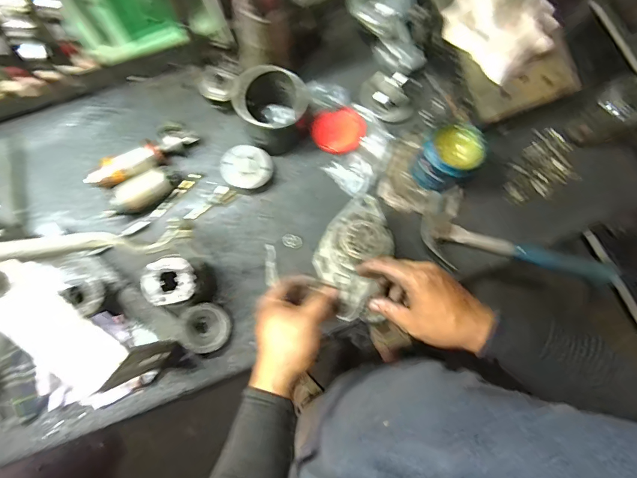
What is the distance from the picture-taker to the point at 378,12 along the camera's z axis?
695mm

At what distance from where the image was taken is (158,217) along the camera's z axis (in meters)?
0.69

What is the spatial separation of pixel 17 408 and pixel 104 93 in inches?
22.32

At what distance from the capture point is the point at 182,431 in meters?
1.44

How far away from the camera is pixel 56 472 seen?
4.346ft

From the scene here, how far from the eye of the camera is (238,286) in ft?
2.26

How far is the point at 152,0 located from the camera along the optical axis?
29.78 inches

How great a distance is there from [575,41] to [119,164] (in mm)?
1685

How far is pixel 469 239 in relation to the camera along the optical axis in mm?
678

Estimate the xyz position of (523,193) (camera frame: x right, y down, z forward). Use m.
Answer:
(0.370, -0.083, 0.716)

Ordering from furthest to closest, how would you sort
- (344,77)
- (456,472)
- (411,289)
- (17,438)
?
1. (344,77)
2. (17,438)
3. (411,289)
4. (456,472)

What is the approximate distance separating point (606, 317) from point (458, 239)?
1.13m

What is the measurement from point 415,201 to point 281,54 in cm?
34.1

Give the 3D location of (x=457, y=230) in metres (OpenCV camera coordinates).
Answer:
(0.238, -0.016, 0.676)

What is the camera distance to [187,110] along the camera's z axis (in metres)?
0.72

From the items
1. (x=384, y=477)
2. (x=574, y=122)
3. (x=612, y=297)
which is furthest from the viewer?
(x=612, y=297)

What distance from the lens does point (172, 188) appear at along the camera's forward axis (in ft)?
2.24

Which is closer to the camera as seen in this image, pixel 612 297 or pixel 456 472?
pixel 456 472

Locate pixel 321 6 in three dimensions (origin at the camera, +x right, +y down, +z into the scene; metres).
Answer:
(0.005, -0.468, 0.785)

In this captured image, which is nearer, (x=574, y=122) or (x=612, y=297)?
(x=574, y=122)

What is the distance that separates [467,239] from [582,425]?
44.6 cm

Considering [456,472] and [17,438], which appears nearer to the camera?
[456,472]

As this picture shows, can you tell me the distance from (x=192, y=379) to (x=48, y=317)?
1.041 ft
